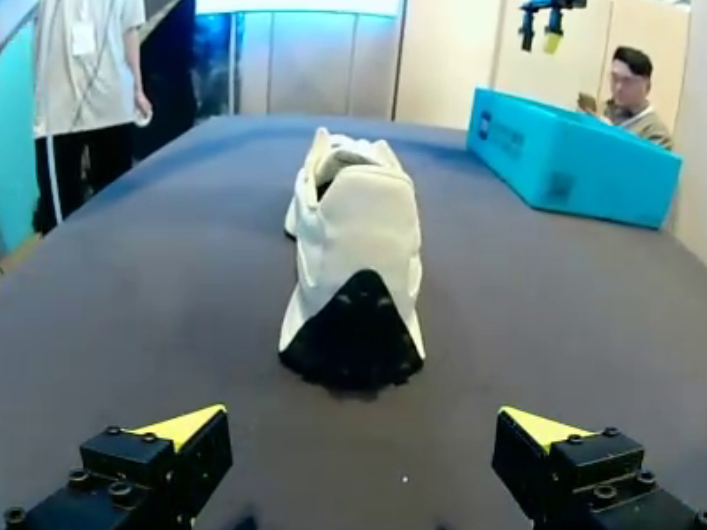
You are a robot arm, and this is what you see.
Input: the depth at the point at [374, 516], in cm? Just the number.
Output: 14.5
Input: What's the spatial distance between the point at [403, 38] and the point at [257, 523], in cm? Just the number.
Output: 215.7
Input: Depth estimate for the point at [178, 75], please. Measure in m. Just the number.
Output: 1.849
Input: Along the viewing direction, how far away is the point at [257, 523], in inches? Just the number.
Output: 5.4
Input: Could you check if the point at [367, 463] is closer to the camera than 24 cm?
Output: Yes
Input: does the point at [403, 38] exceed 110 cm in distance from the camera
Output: Yes
